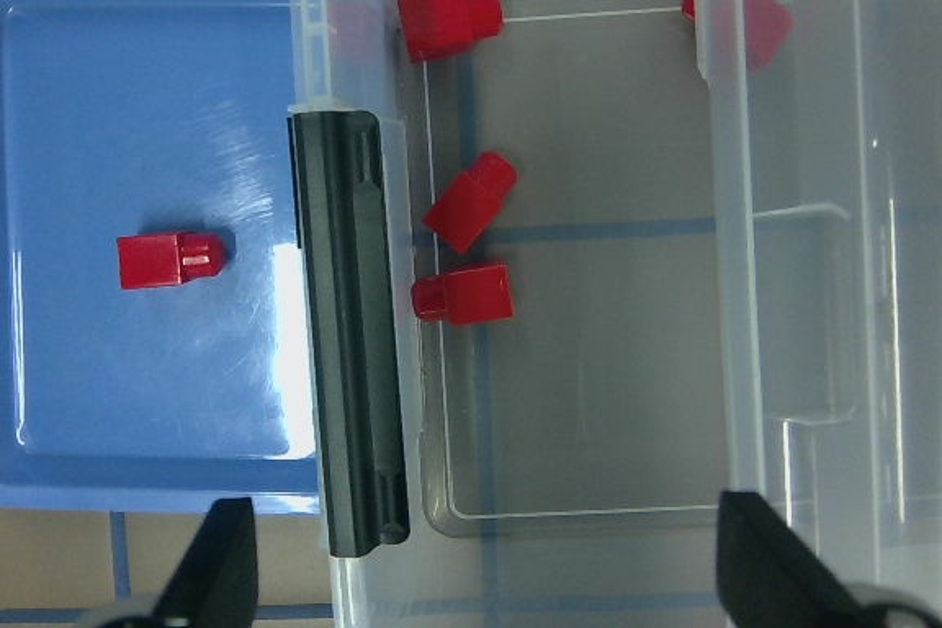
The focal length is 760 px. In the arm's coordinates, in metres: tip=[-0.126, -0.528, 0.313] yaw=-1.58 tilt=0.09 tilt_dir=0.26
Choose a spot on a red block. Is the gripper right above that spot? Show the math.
Red block: at (471, 293)
Spot straight below the gripper: (461, 329)
Offset right in the picture ≈ 0.006 m
Offset up in the picture ≈ 0.021 m
Picture right, in the arm's axes = (cos(yaw), sin(yaw)) = (cos(-1.58), sin(-1.58)) = (-0.009, -1.000)
Picture up, in the arm's axes = (-sin(yaw), cos(yaw)) = (1.000, -0.009)
Move = offset right · picture right + offset up · picture up = 0.006 · (-0.009, -1.000) + 0.021 · (1.000, -0.009) = (0.021, -0.006) m
New position = tip + move = (-0.126, -0.528) + (0.021, -0.006) = (-0.105, -0.534) m
Length of the move = √(0.021² + (-0.006)²) = 0.022 m
Lined up (within 0.02 m)? 0.022 ≥ 0.02, so no
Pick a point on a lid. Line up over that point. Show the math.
Lid: at (115, 84)
Spot straight below the gripper: (461, 329)
Offset right in the picture ≈ -0.209 m
Offset up in the picture ≈ 0.151 m
Picture right, in the arm's axes = (cos(yaw), sin(yaw)) = (cos(-1.58), sin(-1.58)) = (-0.009, -1.000)
Picture up, in the arm's axes = (-sin(yaw), cos(yaw)) = (1.000, -0.009)
Move = offset right · picture right + offset up · picture up = -0.209 · (-0.009, -1.000) + 0.151 · (1.000, -0.009) = (0.153, 0.208) m
New position = tip + move = (-0.126, -0.528) + (0.153, 0.208) = (0.027, -0.320) m
Length of the move = √(0.153² + 0.208²) = 0.258 m
Lined up before the move (within 0.02 m)? 0.258 ≥ 0.02, so no
